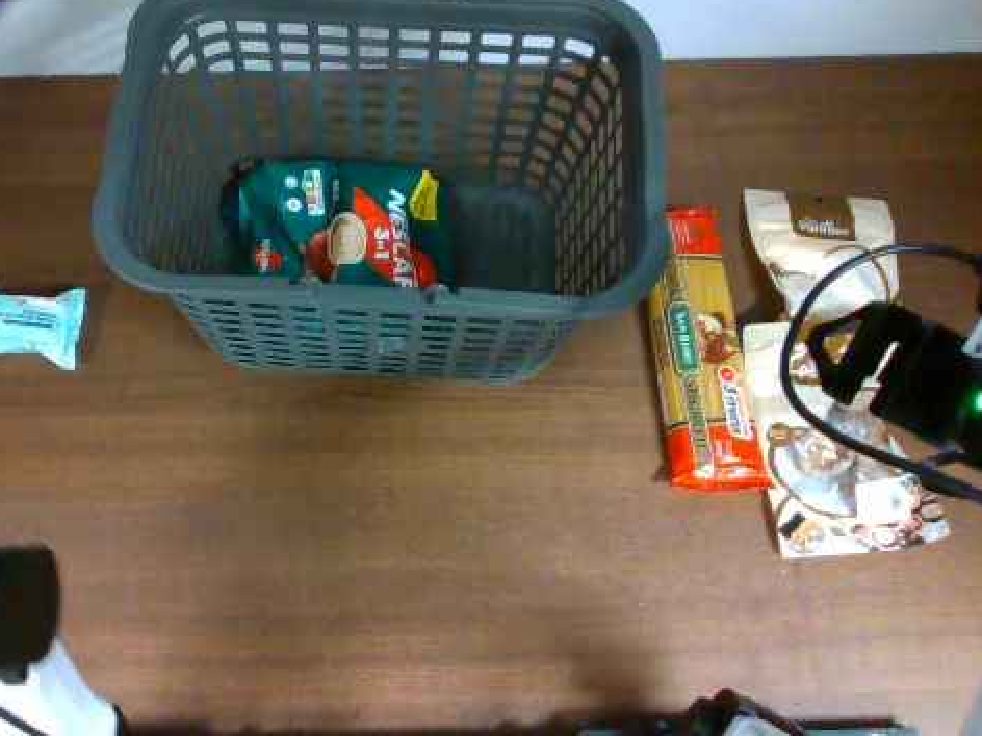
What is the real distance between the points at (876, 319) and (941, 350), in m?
0.04
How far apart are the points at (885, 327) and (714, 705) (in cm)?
31.4
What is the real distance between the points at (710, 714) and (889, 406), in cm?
27.7
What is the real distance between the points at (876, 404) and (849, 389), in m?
0.02
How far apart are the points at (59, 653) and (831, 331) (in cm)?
54.6
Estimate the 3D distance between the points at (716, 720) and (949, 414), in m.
0.29
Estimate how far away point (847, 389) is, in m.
0.60
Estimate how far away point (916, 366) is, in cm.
56.9
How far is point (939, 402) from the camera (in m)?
0.57
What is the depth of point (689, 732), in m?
0.71
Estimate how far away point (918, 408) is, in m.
0.58
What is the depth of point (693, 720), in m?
0.72
